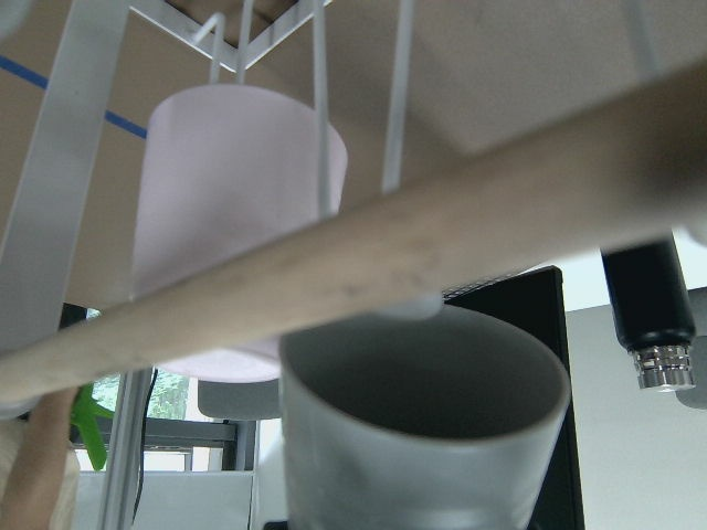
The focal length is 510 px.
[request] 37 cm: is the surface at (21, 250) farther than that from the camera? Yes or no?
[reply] no
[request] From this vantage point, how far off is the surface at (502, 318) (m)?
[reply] 0.472
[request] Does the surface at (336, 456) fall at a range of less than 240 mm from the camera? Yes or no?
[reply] yes
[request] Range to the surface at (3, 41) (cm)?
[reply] 24.8
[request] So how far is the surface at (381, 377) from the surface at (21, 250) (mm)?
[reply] 130
